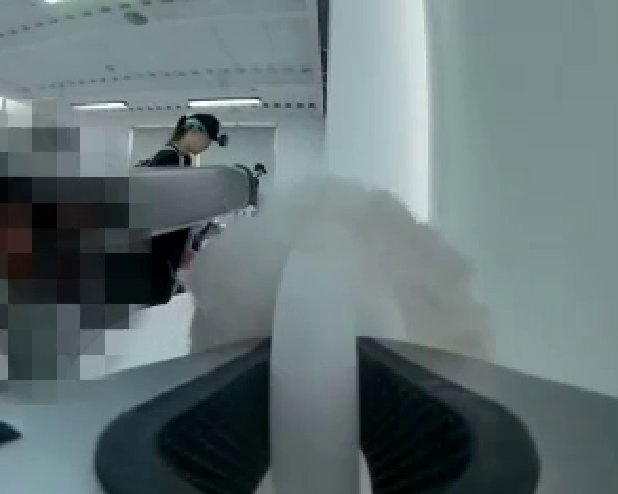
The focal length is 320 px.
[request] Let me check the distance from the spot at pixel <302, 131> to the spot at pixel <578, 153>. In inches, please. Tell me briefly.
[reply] Approximately 220.4 in.
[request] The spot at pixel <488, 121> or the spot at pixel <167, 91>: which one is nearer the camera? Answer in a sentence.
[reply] The spot at pixel <488, 121> is closer.
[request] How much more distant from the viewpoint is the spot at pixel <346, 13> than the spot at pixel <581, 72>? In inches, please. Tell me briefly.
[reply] Just about 14.9 in.
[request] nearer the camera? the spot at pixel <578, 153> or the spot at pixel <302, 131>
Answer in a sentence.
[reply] The spot at pixel <578, 153> is the nearer one.
